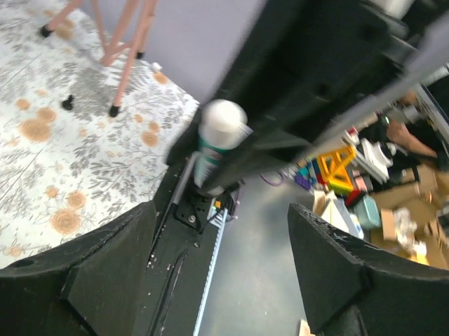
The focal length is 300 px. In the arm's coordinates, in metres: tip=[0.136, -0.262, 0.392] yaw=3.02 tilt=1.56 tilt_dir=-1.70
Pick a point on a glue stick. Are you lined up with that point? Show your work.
Glue stick: at (224, 129)
Going straight down, the gripper lands at: (47, 334)
Gap right in the picture ≈ -0.017 m (measured in the arm's xy plane; from this camera angle, the point appears right of the landing spot)
Gap up in the picture ≈ 0.023 m
Picture right, in the arm's axes = (cos(yaw), sin(yaw)) = (cos(3.02), sin(3.02)) = (-0.993, 0.121)
Picture up, in the arm's axes = (-sin(yaw), cos(yaw)) = (-0.121, -0.993)
Move = gap right × picture right + gap up × picture up = -0.017 × (-0.993, 0.121) + 0.023 × (-0.121, -0.993) = (0.014, -0.025) m
Target = tip + move = (0.136, -0.262) + (0.014, -0.025) = (0.150, -0.287) m
Length of the move = √(0.014² + (-0.025)²) = 0.029 m
Lined up (within 0.02 m)? 0.029 ≥ 0.02, so no
